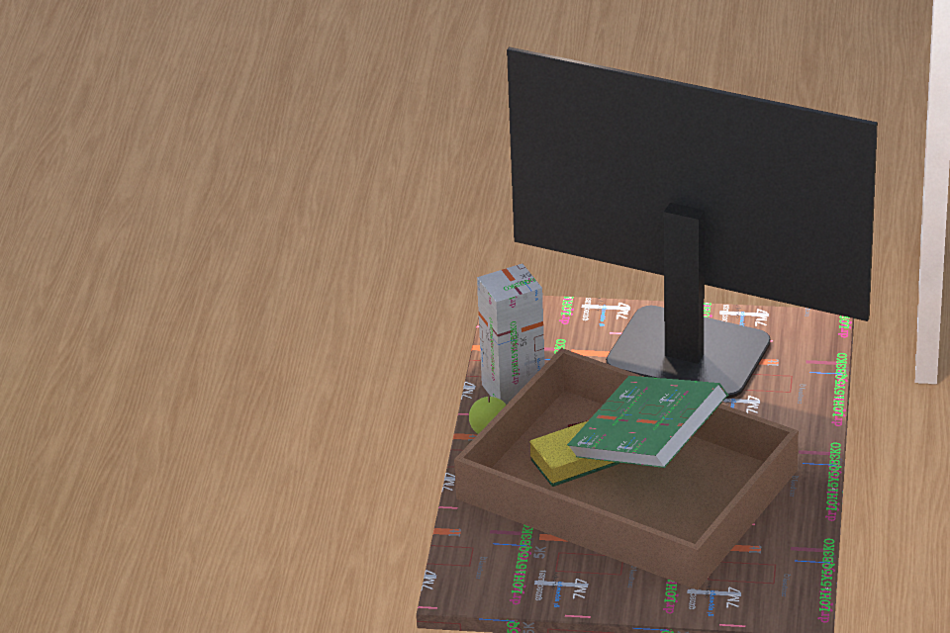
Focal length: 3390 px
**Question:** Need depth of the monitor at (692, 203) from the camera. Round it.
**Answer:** 5.0 m

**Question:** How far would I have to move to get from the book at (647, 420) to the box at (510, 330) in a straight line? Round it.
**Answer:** 0.3 m

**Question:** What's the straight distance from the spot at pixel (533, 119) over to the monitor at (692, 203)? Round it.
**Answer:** 0.3 m

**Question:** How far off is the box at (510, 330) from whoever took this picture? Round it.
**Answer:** 5.0 m

